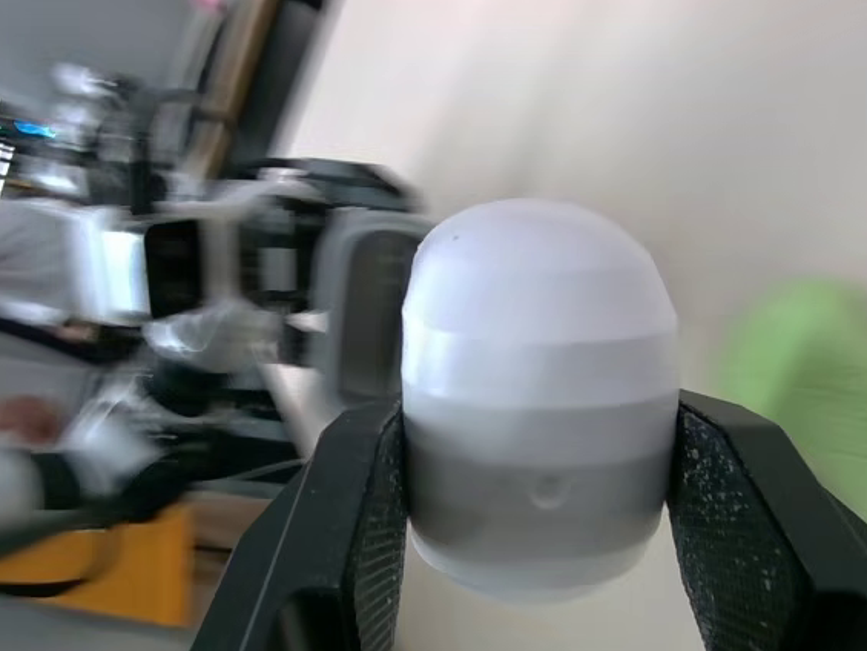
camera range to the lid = 7.9 cm
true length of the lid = 5.9 cm
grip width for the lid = 4.0 cm
